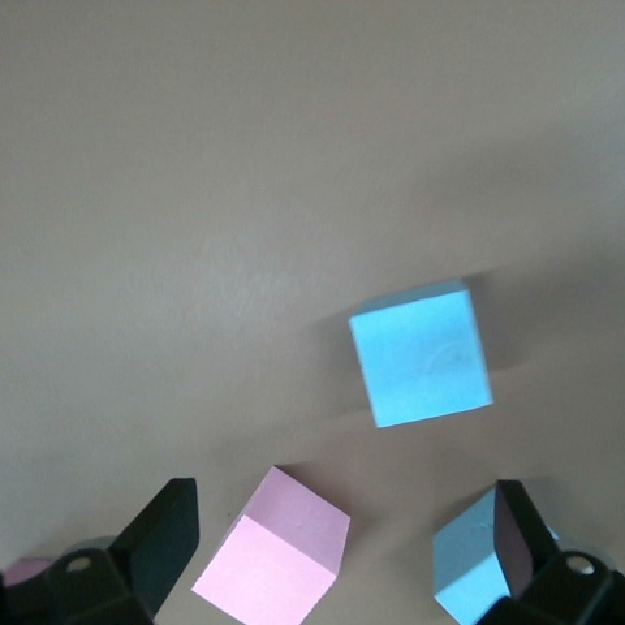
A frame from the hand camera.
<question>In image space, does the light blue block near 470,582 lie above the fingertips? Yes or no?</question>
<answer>No</answer>
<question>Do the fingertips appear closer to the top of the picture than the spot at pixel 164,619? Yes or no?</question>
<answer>Yes</answer>
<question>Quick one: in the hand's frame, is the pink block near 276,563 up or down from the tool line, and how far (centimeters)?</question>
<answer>Down 8 centimeters</answer>
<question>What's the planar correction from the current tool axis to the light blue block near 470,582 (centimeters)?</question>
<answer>Right 6 centimeters / down 9 centimeters</answer>
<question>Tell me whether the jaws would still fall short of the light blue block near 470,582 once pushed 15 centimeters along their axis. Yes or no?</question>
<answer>No</answer>
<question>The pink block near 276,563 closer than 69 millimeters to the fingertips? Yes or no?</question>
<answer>No</answer>
